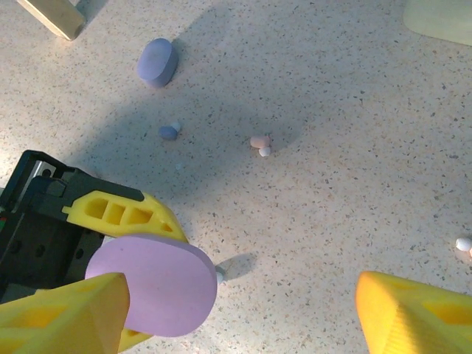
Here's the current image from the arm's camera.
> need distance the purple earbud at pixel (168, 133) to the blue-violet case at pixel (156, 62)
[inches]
3.6 in
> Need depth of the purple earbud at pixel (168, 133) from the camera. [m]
0.338 m
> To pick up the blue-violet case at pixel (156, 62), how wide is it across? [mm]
45 mm
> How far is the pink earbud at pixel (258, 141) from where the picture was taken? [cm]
30.9 cm
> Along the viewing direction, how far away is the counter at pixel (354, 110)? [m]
0.307 m
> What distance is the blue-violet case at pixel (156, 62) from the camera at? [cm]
34.8 cm
